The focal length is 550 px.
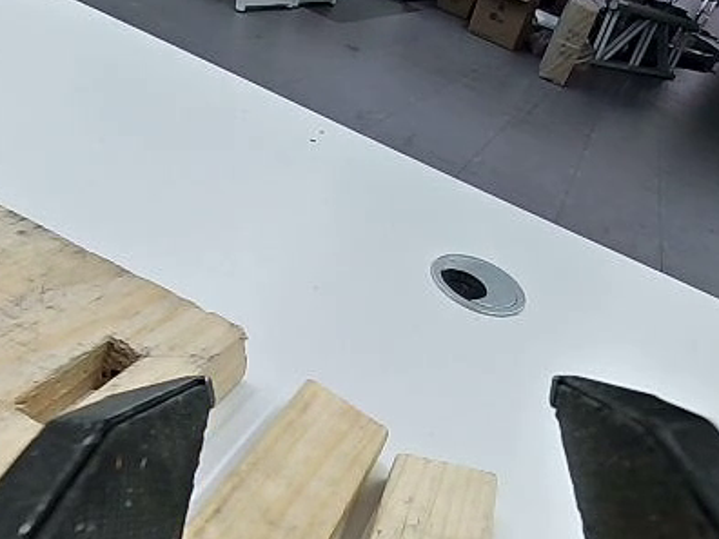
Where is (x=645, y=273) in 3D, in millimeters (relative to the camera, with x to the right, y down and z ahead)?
(206, 3, 393)

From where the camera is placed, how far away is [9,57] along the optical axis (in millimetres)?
402

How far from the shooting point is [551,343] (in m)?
0.293

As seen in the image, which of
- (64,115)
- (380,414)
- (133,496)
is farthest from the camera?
(64,115)

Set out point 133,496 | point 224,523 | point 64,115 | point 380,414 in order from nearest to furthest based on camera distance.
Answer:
point 133,496, point 224,523, point 380,414, point 64,115

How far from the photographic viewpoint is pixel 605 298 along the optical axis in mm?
349

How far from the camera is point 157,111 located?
1.300 ft

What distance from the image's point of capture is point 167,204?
1.016ft

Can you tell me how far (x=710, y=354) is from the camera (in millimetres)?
326

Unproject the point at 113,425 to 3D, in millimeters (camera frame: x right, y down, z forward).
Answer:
(-31, 20, 70)

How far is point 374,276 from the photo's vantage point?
0.993 ft

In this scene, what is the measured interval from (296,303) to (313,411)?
0.090 metres

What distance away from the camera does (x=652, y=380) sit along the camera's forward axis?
0.948ft

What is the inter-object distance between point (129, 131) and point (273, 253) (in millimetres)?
137

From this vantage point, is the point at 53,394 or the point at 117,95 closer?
the point at 53,394

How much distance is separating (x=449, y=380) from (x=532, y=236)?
0.182m

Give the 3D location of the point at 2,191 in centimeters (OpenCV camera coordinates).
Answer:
(-16.8, -3.5, 28.0)

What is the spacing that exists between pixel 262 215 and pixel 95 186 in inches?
3.34

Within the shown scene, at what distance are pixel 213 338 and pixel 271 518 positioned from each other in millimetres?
70

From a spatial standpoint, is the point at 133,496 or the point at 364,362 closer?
the point at 133,496

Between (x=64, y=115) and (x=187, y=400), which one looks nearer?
(x=187, y=400)

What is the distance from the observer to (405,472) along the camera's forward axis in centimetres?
17.2

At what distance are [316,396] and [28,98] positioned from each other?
28.9 cm
